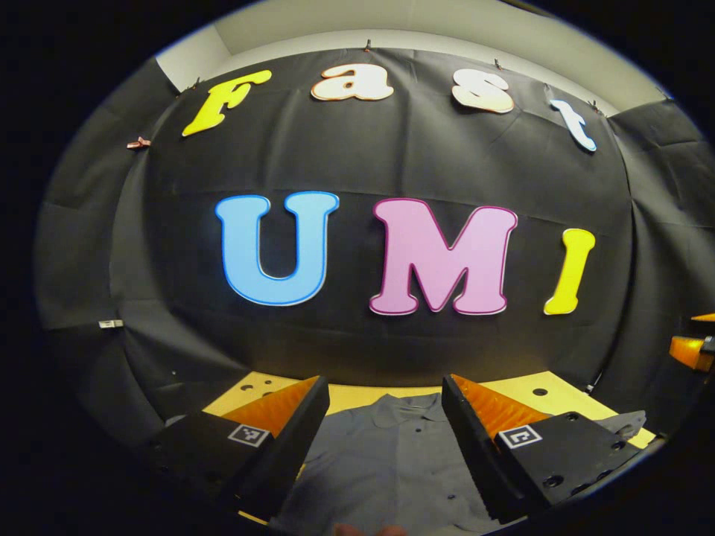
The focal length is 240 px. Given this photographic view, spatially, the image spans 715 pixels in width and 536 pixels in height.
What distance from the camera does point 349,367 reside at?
63.4 cm

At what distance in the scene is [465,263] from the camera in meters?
0.519

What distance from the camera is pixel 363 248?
546 millimetres

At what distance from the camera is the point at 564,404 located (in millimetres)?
382

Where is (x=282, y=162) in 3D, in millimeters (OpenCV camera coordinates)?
(-197, -300, 531)

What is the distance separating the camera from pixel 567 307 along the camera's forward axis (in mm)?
509

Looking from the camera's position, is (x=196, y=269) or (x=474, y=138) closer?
(x=474, y=138)

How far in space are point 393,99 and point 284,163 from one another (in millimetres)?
351

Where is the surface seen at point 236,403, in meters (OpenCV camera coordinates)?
(-0.366, 0.431, 0.519)

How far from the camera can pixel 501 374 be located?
585mm

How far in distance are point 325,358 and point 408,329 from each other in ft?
0.847

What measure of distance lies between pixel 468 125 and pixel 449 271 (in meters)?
0.447

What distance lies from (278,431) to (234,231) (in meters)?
0.590

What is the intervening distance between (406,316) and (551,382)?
616 millimetres

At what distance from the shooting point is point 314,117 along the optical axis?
0.510 m

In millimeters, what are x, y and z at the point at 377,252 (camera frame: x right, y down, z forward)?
(45, -40, 545)

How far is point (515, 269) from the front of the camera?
0.510 metres

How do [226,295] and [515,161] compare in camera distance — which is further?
[226,295]

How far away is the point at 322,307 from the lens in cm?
58.4

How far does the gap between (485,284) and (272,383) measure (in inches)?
28.20

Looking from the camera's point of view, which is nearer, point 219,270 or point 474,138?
point 474,138
